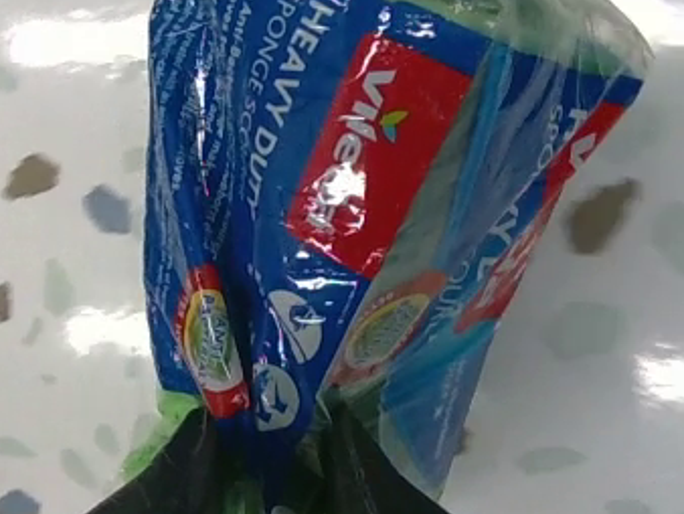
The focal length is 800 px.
* **object width the red label at (399, 100):** 1.4 centimetres
* **length of the red label at (399, 100):** 2.8 centimetres
